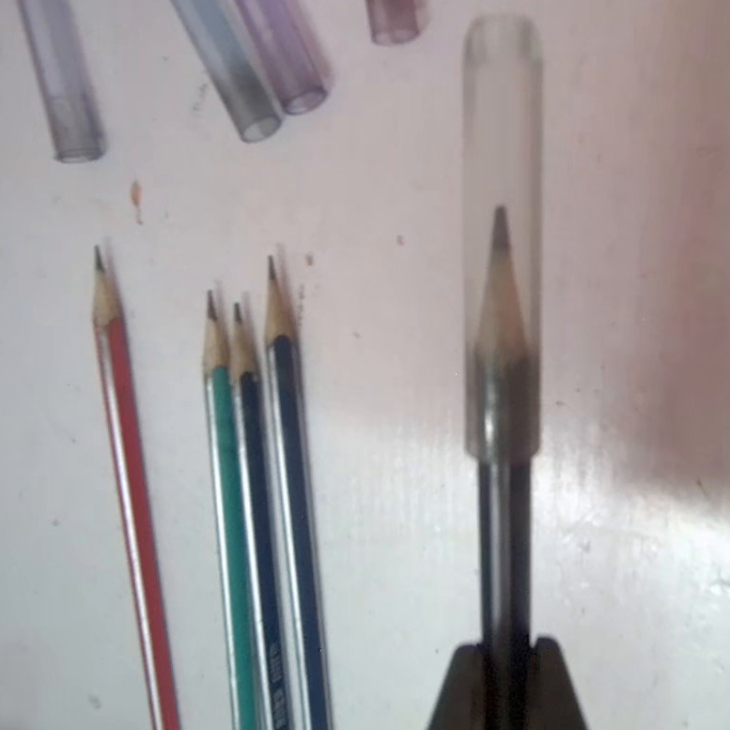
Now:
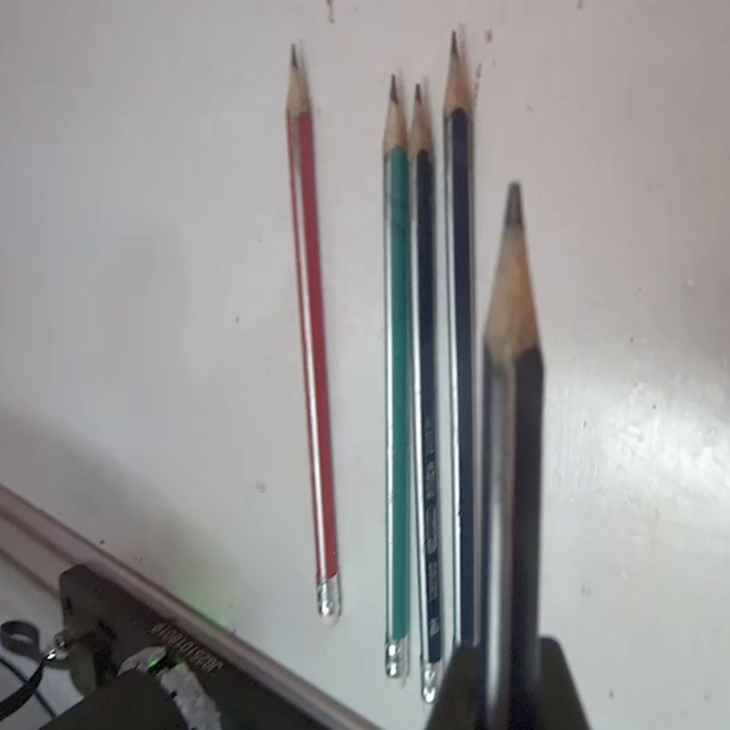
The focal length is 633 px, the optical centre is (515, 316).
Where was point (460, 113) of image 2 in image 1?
[284, 339]
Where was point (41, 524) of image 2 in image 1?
out of view
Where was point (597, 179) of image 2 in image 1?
[428, 419]
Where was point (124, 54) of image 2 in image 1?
out of view
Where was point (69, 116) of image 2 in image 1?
out of view
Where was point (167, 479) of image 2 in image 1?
out of view
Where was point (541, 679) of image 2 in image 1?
on the gripper
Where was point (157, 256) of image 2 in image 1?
out of view
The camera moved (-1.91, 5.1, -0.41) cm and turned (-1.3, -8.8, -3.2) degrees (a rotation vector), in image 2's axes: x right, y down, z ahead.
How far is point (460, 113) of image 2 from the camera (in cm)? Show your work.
In image 1: (284, 339)
Lens distortion: small, but non-square pixels can throw off triangulation
Estimated depth ≈ 17.0 cm
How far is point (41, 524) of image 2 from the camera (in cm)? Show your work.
In image 1: out of view, so can't triangulate
Estimated depth ≈ 34.9 cm
